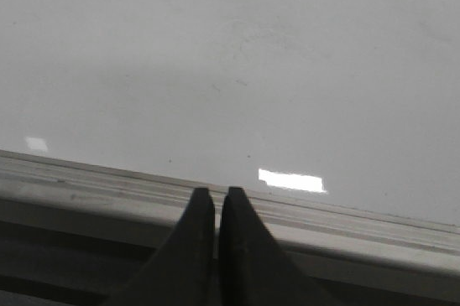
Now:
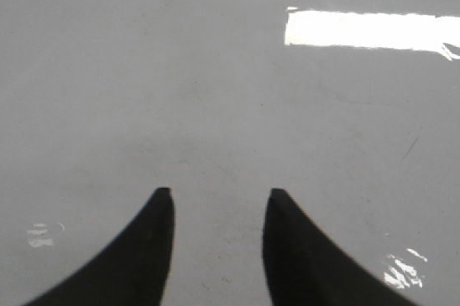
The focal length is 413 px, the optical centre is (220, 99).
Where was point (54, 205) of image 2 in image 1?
out of view
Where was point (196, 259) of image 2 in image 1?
[204, 64]
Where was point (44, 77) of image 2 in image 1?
out of view
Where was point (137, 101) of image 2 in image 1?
out of view
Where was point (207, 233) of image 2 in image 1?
[220, 35]
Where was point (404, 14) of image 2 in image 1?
out of view
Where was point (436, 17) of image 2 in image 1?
out of view
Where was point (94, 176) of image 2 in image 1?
out of view
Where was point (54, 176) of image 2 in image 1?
out of view
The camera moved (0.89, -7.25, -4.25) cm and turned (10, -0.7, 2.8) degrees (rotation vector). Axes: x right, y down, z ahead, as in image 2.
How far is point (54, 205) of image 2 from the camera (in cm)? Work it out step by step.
Same point in image 1: out of view, so can't triangulate
Estimated depth ≈ 24.5 cm
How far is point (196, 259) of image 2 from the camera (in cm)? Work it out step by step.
Same point in image 1: (204, 64)
Lens distortion: small
With the camera's turn undone = (204, 64) rotated by (-10, 0.7, -2.8) degrees = (209, 137)
Shift in y = 137 − 259 = -122 px
Pixels from centre = 137 − 99 = 38 px
Depth = (focal length × move down − pixels from centre × move ahead) ÷ shift = (413 × (-7.25) − 38 × (-4.25)) ÷ (-122) = (-2994.25 − (-161.5)) ÷ (-122) = -2832.75 ÷ (-122) = 23.2 cm
